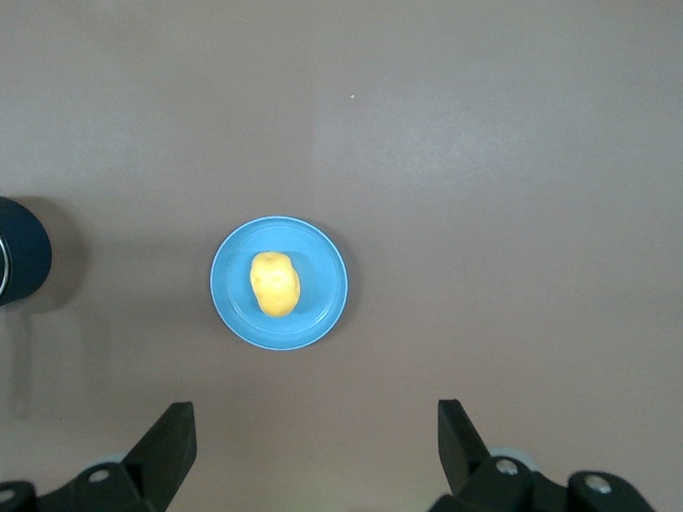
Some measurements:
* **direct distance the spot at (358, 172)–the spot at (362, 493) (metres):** 0.52
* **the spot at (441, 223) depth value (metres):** 0.60
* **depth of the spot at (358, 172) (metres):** 0.59
